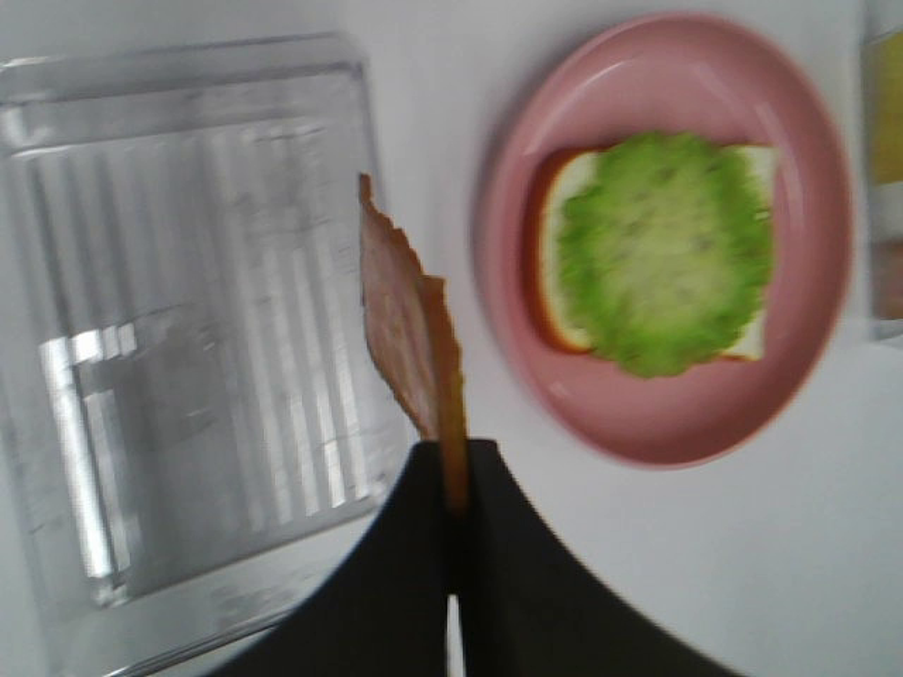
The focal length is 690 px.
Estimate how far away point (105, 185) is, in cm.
26.7
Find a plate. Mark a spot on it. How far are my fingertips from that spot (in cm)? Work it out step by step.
Where the fingertips would meet: pixel (448, 490), depth ≈ 12.1 cm
Plate: pixel (682, 71), depth ≈ 34.5 cm
Forward = object depth - fingertip depth = 34.5 - 12.1 = 22.4 cm
Right of the fingertips ≈ 11.5 cm
Down from the fingertips ≈ -14.8 cm
Straight-line distance = √(forward² + right² + down²) = √(22.4² + 11.5² + (-14.8)²) = 29.2 cm
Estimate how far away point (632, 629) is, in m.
0.066
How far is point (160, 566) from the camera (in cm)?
28.0
